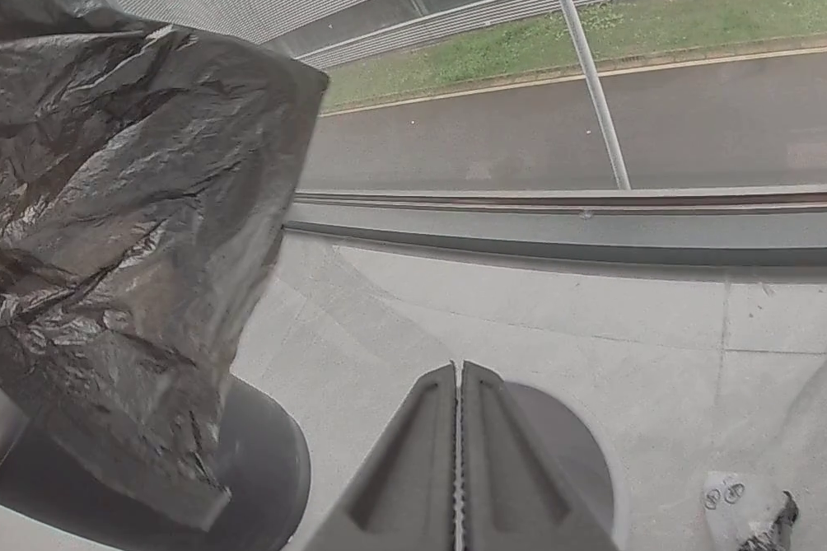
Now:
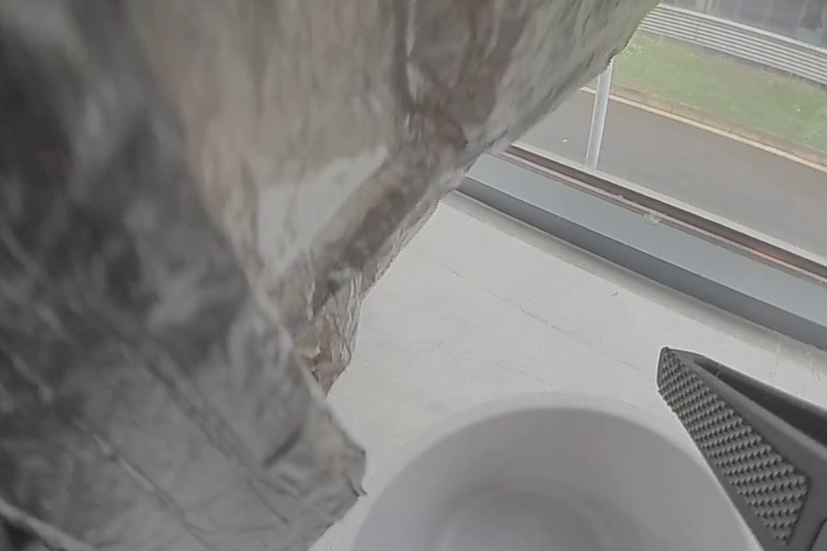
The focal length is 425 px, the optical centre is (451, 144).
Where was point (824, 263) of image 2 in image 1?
[747, 192]
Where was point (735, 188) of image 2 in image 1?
[642, 164]
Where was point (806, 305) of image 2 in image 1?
[736, 236]
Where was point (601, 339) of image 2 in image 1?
[576, 323]
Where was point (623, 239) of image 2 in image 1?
[569, 239]
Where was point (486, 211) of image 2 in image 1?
[470, 254]
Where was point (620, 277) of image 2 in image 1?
[581, 268]
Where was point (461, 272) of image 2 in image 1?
[463, 308]
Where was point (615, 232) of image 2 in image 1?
[562, 236]
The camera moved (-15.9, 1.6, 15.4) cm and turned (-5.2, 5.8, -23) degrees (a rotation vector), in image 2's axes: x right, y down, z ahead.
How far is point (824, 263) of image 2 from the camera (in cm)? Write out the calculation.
Same point in image 1: (747, 192)
Lens distortion: too large to triangulate
Depth ≈ 42.2 cm
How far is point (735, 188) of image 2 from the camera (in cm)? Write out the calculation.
Same point in image 1: (642, 164)
Lens distortion: too large to triangulate
Depth ≈ 47.3 cm
